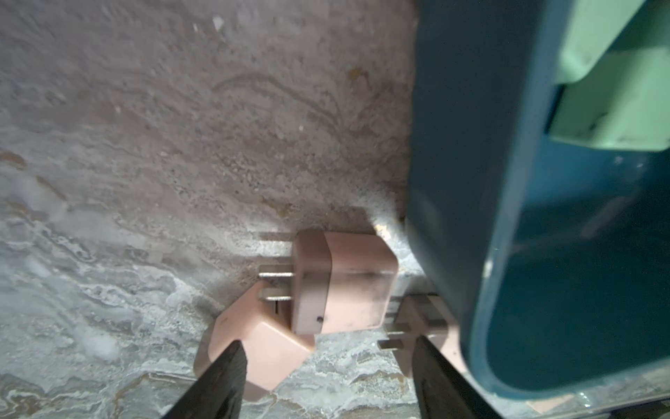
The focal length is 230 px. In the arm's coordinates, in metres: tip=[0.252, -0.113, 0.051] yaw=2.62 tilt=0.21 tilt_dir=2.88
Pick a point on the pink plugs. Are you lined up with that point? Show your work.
Pink plugs: at (344, 283)
Going straight down, the gripper lands at: (325, 323)
Gap right in the image: about 0.009 m
Gap up in the image: about 0.020 m
Image right, in the arm's axes = (cos(yaw), sin(yaw)) = (cos(2.62), sin(2.62)) = (-0.867, 0.498)
Image up, in the arm's axes = (-sin(yaw), cos(yaw)) = (-0.498, -0.867)
Move = gap right * image right + gap up * image up = 0.009 * (-0.867, 0.498) + 0.020 * (-0.498, -0.867) = (-0.018, -0.013) m
Target = tip + move = (0.252, -0.113) + (-0.018, -0.013) = (0.234, -0.126) m
Length of the move = sqrt((-0.018)^2 + (-0.013)^2) = 0.022 m
Lined up (within 0.02 m)? 0.022 >= 0.02, so no
